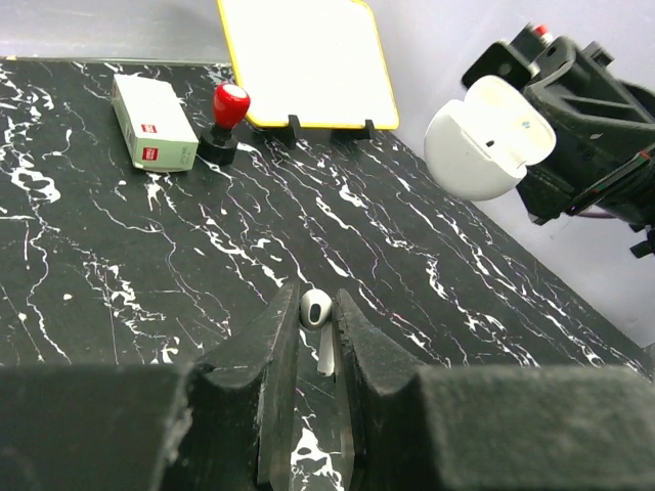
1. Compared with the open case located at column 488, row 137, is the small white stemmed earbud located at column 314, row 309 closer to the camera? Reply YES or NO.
YES.
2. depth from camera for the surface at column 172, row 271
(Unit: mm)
Roughly 309 mm.
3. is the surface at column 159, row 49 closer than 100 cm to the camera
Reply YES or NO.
YES.
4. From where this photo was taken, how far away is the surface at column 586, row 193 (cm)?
Roughly 22.9 cm.
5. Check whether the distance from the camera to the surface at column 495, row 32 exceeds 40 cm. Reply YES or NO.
YES.
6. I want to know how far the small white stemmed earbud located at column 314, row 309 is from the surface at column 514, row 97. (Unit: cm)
Roughly 13.1 cm.
